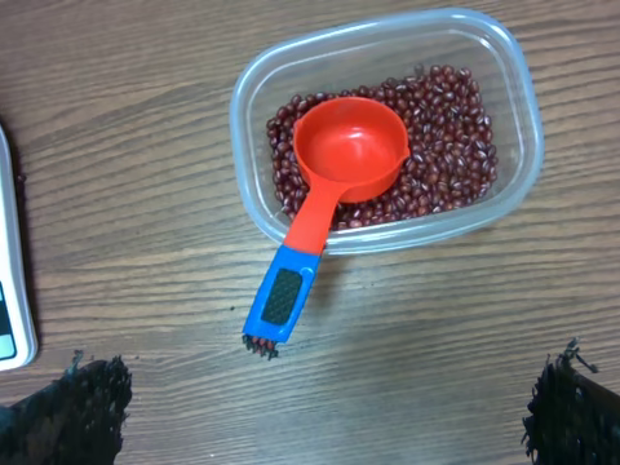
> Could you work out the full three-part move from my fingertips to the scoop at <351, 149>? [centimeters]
Right 0.9 cm, then up 0.9 cm, then forward 18.7 cm.
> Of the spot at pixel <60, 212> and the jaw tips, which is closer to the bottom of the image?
The jaw tips.
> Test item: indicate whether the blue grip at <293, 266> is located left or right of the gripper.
Left.
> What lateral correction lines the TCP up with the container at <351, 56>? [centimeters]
Right 0.8 cm.
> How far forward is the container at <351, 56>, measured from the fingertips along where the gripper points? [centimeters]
18.4 cm.
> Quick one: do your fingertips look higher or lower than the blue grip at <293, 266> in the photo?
Lower.
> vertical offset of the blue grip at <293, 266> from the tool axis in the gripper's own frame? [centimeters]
Down 2.8 cm.
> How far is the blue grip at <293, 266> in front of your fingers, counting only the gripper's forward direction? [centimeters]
10.4 cm.
